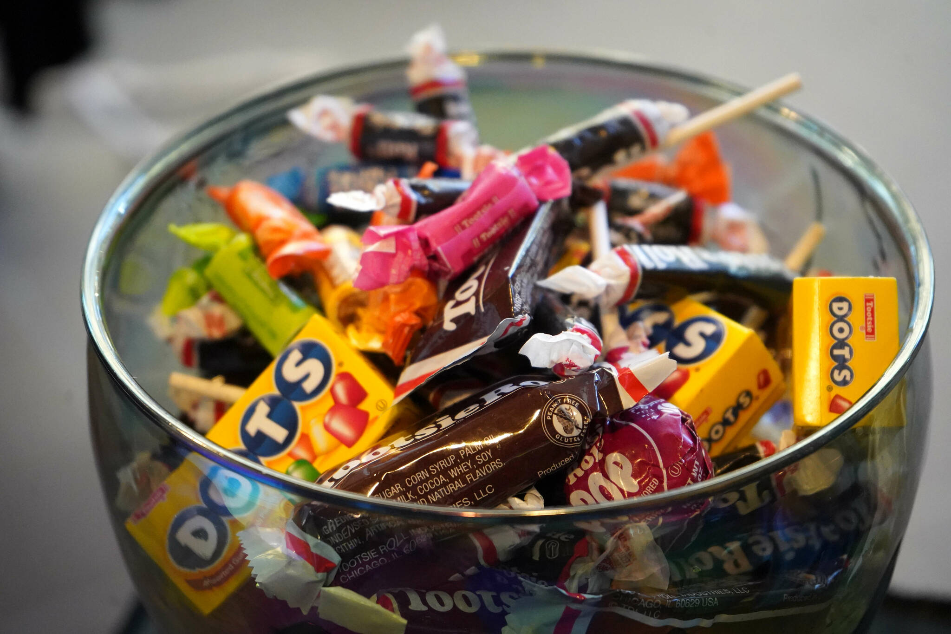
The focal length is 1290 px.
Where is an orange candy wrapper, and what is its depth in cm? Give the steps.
Location: (373, 306)
Edges: (322, 235), (412, 337)
Span in the image = √((412 − 322)² + (337 − 235)²) = 136 px
True span ≈ 3.0 cm
Distance from the camera = focal length × true span ÷ span in the image = 1290 × 3.0 ÷ 136 = 28.5 cm
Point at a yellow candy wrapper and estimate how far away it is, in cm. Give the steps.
Location: (312, 406)
Edges: (213, 440), (384, 379)
Span in the image = √((384 − 213)² + (440 − 379)²) = 182 px
True span ≈ 3.9 cm
Distance from the camera = focal length × true span ÷ span in the image = 1290 × 3.9 ÷ 182 = 27.6 cm
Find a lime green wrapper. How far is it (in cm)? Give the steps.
Location: (257, 294)
Edges: (220, 249), (292, 337)
Span in the image = √((292 − 220)² + (337 − 249)²) = 114 px
True span ≈ 2.7 cm
Distance from the camera = focal length × true span ÷ span in the image = 1290 × 2.7 ÷ 114 = 30.6 cm
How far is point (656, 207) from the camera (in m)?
0.328
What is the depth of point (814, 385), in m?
0.270
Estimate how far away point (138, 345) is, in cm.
31.8
